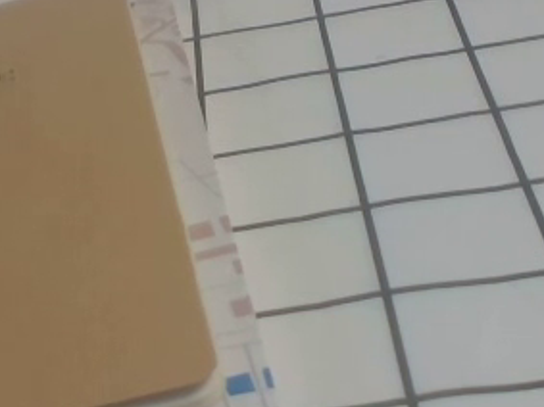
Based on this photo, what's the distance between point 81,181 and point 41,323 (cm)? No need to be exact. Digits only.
6
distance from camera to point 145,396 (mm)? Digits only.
269
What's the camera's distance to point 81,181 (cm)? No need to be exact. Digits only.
34
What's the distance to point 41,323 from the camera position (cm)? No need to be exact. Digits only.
29
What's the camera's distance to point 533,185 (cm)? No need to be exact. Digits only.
35
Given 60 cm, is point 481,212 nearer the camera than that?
Yes.
